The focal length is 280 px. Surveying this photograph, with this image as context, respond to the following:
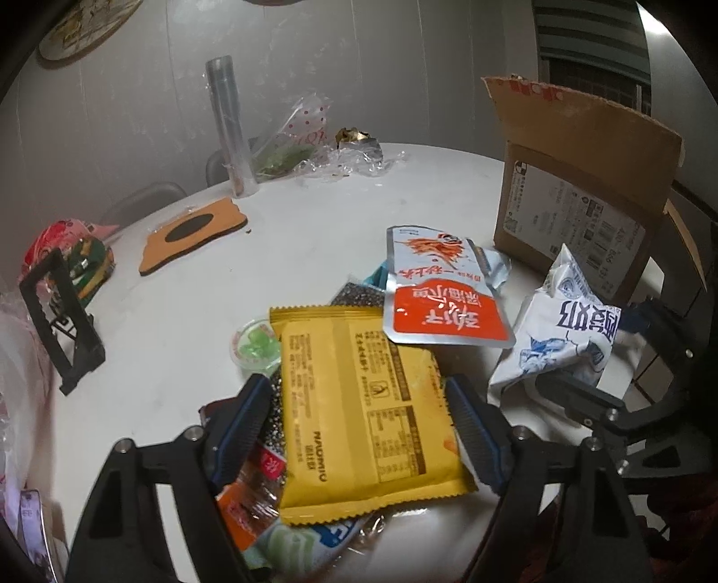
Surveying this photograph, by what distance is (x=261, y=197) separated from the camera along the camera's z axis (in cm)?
45.6

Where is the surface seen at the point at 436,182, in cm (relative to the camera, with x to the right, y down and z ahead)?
(13.8, -21.0, 43.0)

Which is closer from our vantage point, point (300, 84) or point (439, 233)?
point (439, 233)

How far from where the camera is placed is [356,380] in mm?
109

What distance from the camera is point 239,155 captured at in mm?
435

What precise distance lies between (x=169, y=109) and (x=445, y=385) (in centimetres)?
121.9

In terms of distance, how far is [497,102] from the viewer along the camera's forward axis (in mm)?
152

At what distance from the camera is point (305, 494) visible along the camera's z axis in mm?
81

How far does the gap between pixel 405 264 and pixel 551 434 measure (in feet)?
0.459

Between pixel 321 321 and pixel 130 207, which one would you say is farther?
pixel 130 207

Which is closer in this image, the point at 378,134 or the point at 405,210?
the point at 405,210

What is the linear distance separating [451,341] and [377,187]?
37.7 cm

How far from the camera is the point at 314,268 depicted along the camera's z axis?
264 millimetres

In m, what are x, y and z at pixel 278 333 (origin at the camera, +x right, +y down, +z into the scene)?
(-0.037, 0.014, 0.126)

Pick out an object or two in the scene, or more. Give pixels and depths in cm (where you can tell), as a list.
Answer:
- red-and-silver pouch (440, 310): 13.0 cm
- clear tube (229, 130)
- wooden coaster (193, 233): 36.2 cm
- orange packet (247, 507): 8.3 cm
- dark seed packet (278, 404): 10.9 cm
- white round table (314, 215): 36.1 cm

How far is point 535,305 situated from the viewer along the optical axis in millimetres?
126

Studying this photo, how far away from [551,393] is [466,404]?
0.217 ft

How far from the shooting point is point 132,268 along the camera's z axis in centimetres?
33.2
